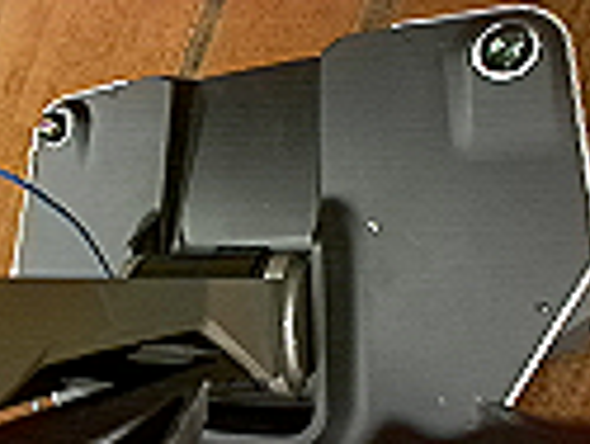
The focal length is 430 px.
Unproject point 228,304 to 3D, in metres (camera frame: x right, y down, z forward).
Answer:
(-0.045, 0.056, 0.286)

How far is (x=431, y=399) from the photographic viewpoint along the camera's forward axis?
1.227ft

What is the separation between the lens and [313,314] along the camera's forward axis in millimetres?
370

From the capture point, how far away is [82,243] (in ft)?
1.698

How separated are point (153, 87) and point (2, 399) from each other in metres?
0.460

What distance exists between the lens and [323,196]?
425 millimetres

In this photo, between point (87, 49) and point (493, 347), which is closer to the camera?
point (493, 347)

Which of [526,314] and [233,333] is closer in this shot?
[233,333]

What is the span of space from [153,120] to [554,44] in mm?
429

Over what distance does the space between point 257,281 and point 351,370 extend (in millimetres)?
140

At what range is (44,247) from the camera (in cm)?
53.7

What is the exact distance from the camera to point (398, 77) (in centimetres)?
43.3

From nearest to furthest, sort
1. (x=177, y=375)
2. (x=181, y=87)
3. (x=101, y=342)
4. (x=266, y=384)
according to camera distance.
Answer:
(x=101, y=342)
(x=177, y=375)
(x=266, y=384)
(x=181, y=87)

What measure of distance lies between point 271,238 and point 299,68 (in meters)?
0.208

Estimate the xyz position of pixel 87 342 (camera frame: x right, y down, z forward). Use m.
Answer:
(-0.089, 0.052, 0.178)

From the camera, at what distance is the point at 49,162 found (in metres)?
0.559

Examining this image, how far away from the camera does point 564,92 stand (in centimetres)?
39.1

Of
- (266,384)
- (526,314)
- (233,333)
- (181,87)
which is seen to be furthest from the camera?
(181,87)

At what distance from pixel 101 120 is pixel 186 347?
1.300 feet

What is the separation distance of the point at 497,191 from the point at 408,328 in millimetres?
147

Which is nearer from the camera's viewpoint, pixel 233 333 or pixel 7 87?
pixel 233 333

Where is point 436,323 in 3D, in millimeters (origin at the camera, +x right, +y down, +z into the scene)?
(124, 90, 384)

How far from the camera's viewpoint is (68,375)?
0.684 ft
